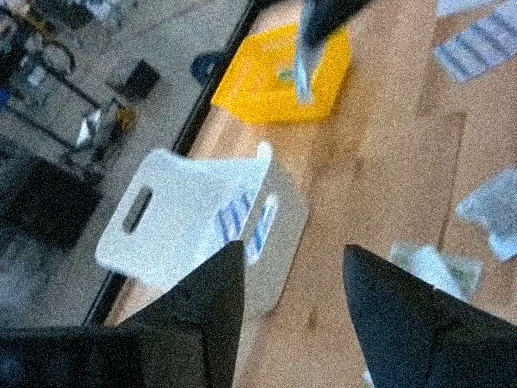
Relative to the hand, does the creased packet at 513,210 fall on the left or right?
Right.

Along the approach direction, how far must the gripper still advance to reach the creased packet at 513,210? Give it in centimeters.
11.6 cm.

